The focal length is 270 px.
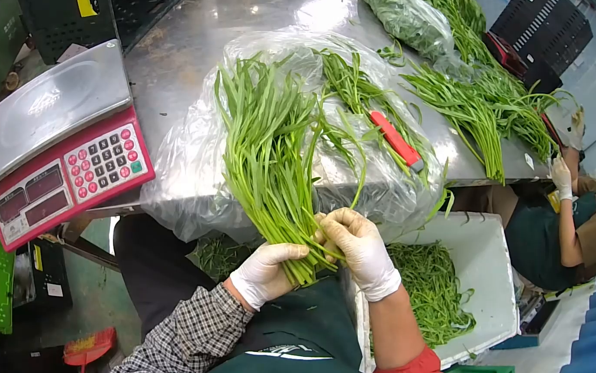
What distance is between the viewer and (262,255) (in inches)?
12.19

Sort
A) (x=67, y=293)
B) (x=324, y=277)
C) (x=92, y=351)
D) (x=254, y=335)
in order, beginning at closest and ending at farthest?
1. (x=254, y=335)
2. (x=324, y=277)
3. (x=92, y=351)
4. (x=67, y=293)

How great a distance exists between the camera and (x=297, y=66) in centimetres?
47.8

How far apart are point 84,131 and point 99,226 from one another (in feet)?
3.464

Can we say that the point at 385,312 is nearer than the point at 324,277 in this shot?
Yes

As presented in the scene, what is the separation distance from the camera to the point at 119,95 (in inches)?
11.45

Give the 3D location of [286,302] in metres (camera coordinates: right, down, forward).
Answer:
(-0.018, 0.206, 0.442)

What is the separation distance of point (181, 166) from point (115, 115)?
127 mm

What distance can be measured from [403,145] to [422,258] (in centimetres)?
59.3

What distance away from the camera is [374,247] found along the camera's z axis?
295 mm

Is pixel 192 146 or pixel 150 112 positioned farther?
pixel 150 112

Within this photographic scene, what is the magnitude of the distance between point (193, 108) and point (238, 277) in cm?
27.3

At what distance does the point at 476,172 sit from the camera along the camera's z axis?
54.5 centimetres

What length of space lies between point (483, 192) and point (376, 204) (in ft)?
2.423

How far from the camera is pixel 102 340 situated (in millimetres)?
753

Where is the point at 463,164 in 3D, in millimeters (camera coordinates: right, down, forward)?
(397, -63, 542)

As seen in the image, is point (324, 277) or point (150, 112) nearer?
point (150, 112)

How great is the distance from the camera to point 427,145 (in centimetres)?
48.4

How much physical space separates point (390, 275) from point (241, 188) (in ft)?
0.692

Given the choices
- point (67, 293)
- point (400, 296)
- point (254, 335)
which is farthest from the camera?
point (67, 293)

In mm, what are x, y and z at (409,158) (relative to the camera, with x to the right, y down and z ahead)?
(207, -55, 462)

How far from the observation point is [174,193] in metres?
0.344

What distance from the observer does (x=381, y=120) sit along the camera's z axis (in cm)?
49.2
